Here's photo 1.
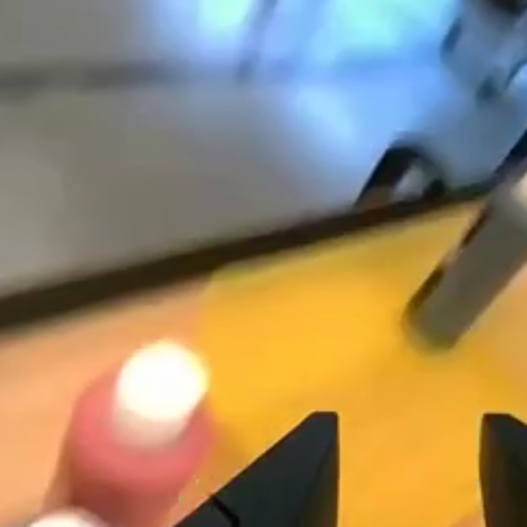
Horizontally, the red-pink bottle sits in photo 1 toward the left.
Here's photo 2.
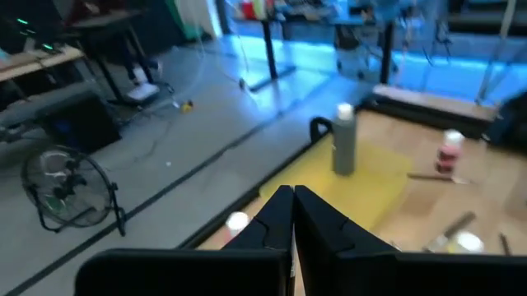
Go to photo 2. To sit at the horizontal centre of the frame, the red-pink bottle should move left.
